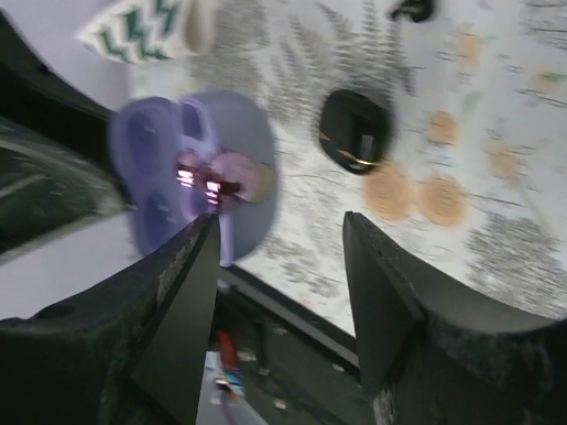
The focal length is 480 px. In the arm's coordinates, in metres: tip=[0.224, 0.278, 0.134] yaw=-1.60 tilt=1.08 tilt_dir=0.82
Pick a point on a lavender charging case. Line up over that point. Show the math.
Lavender charging case: at (216, 121)
Spot straight below the gripper: (512, 163)
Gap right in the image ~ -0.022 m
Gap up in the image ~ 0.030 m
Image right, in the arm's axes = (cos(yaw), sin(yaw)) = (cos(-1.60), sin(-1.60)) = (-0.029, -1.000)
Image up, in the arm's axes = (-sin(yaw), cos(yaw)) = (1.000, -0.029)
Move = gap right * image right + gap up * image up = -0.022 * (-0.029, -1.000) + 0.030 * (1.000, -0.029) = (0.031, 0.021) m
New position = tip + move = (0.224, 0.278) + (0.031, 0.021) = (0.255, 0.299) m
Distance to move = sqrt(0.031**2 + 0.021**2) = 0.037 m
Lined up before the move (within 0.02 m)? 0.037 >= 0.02, so no
